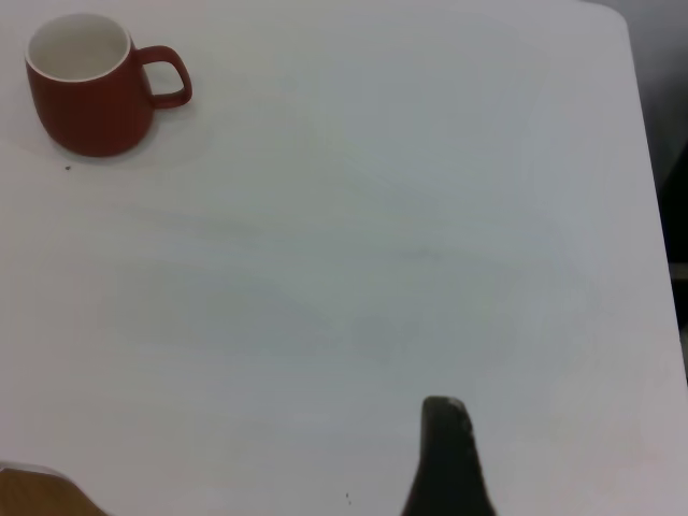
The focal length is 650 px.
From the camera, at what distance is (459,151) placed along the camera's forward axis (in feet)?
1.979

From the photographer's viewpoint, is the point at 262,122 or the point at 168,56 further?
the point at 262,122

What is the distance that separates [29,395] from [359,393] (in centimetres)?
23.2

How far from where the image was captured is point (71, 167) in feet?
1.844

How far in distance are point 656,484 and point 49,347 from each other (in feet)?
1.452

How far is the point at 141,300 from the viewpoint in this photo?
505 millimetres

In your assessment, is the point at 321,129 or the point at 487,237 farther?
the point at 321,129

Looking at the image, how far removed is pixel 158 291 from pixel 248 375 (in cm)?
10.0

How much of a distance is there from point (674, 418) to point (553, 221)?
0.183 m

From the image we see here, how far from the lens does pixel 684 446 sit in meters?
0.477

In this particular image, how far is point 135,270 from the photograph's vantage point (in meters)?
0.517

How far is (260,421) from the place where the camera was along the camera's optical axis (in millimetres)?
464

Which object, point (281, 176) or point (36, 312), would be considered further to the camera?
point (281, 176)

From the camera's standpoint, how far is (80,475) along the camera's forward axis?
438 millimetres

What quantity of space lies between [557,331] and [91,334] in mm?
356

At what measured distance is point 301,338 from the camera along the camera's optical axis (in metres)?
0.498

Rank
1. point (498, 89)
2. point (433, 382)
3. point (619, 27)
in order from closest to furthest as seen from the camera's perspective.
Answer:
point (433, 382), point (498, 89), point (619, 27)

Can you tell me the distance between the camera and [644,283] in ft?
1.788

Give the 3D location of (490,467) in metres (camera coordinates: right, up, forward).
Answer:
(0.107, -0.142, 0.460)

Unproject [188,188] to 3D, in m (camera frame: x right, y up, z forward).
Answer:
(-0.128, 0.064, 0.560)

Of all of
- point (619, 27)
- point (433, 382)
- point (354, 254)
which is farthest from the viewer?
point (619, 27)

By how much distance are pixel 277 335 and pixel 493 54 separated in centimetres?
37.9

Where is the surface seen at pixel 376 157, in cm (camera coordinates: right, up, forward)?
(3.5, 9.6, 59.2)
